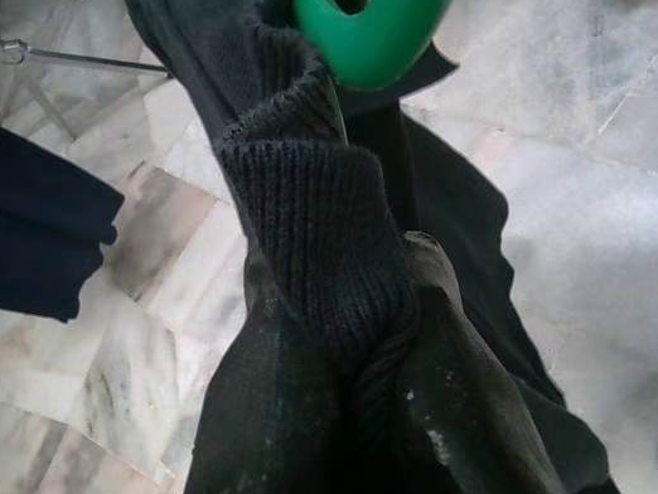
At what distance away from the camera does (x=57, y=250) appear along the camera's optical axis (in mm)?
942

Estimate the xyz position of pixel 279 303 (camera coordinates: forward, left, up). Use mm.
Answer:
(64, 6, -7)

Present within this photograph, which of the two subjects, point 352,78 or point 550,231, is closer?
point 352,78

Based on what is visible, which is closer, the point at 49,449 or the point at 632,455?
the point at 632,455

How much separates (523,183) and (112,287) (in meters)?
0.881

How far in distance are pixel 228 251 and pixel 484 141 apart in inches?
20.20

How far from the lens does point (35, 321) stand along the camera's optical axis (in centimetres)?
124.1

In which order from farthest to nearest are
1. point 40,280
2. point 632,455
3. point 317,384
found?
point 40,280 → point 632,455 → point 317,384

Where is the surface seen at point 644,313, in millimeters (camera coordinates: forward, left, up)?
(671, -404, -85)

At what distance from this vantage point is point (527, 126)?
31.18 inches

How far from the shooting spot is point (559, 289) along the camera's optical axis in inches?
28.53

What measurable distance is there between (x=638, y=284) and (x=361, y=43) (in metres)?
0.740

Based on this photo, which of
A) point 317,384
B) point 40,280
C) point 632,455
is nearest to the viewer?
point 317,384

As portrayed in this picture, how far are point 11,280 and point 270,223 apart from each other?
1008 mm

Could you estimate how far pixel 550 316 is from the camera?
723mm

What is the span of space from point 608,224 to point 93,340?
103.3 centimetres

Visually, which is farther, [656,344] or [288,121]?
[656,344]

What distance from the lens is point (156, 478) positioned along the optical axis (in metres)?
0.972

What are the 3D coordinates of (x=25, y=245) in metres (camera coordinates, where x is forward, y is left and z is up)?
(0.890, 0.548, 0.003)

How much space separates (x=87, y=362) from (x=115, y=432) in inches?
7.12

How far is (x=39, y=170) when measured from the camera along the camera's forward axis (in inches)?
34.42

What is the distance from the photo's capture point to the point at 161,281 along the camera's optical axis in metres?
1.067

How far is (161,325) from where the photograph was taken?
1.044 m
